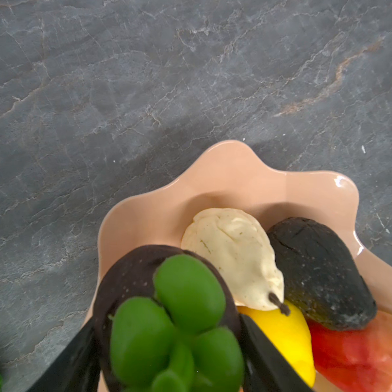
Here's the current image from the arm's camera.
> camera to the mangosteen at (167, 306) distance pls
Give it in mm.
about 67 millimetres
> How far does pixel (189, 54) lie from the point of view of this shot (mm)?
about 239 millimetres
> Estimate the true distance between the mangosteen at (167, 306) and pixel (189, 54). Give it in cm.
about 24.6 centimetres
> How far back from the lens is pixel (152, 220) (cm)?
about 16.9 centimetres
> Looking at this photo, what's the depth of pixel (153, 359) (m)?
about 0.058 metres
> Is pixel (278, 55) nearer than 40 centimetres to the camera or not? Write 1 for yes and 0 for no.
1
